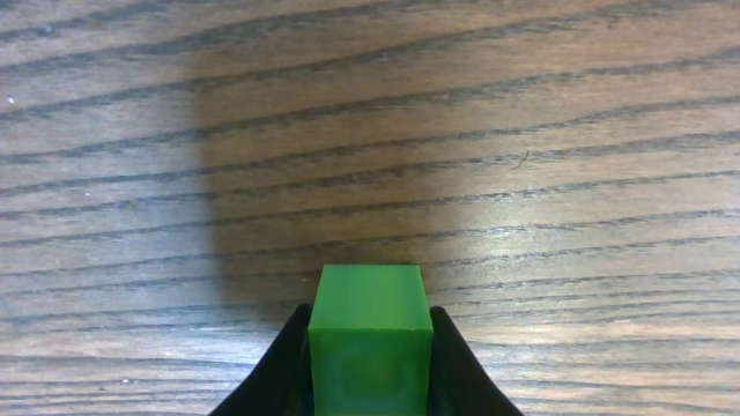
### I want to know how far the green cube seen at x=370, y=329 is from the surface at x=282, y=218. Report lengths in cm. Roughly is fine.
Around 4 centimetres.

### What depth does the camera see the surface at x=452, y=87 at in cm? Roughly is fine.
Around 9 centimetres.

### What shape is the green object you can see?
A cube-like block

### How do the green cube seen at x=370, y=329 and the surface at x=444, y=236 compare, which is closer to the camera?
The green cube seen at x=370, y=329.

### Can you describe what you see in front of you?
I'm looking down at a brown wooden surface with dark, wavy grain lines. A green block is at the bottom of the view, between the dark fingers of my gripper. Light reflects off the wood on both sides of a broad shadow.

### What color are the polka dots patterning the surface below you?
No polka dots; it has dark grain lines.

